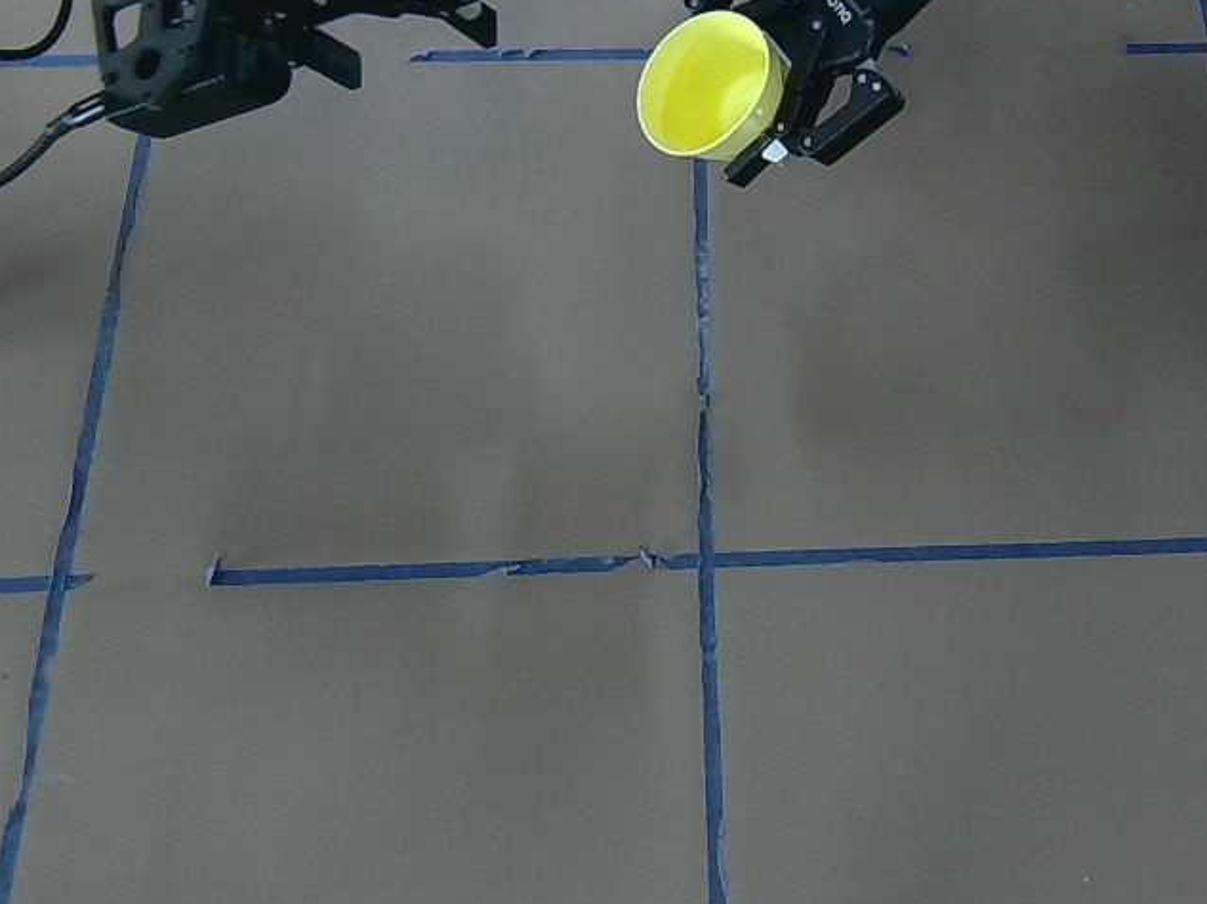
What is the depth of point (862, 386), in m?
0.891
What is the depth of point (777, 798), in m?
0.777
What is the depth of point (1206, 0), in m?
1.043
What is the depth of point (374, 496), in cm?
84.3
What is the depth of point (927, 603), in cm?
82.4
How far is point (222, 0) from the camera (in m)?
0.582
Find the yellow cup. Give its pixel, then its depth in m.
(702, 67), 0.763 m
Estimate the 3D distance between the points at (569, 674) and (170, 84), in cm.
41.3
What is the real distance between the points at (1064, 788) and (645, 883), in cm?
25.3
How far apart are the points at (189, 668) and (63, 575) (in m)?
0.102
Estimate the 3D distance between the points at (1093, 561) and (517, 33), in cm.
57.7
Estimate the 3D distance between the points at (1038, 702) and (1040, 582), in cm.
7.7
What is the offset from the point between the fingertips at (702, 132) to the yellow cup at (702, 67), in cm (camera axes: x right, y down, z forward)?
-0.1, -3.9, 0.9
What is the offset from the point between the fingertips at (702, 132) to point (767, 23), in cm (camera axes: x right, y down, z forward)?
3.8, -5.6, -2.3
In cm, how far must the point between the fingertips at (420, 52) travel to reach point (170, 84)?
18.7
